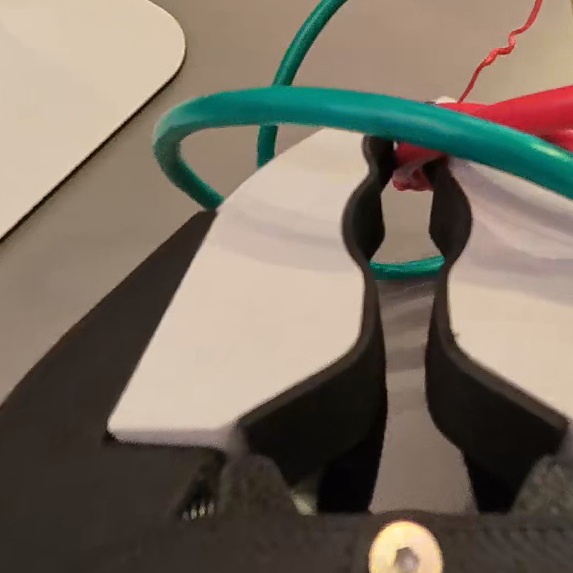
the spot at <217, 536> camera range (meters)	0.059
distance the spot at <262, 97> to the spot at <57, 113> (meters)	0.198
measured distance the spot at <518, 402> to the spot at <571, 550> (meters)	0.017
the spot at <518, 402> distance to camera (meters)	0.066
farther from lens, the spot at <262, 97> or the spot at <426, 509>	spot at <426, 509>
the spot at <571, 550>/the spot at <57, 113> closer to camera	spot at <571, 550>
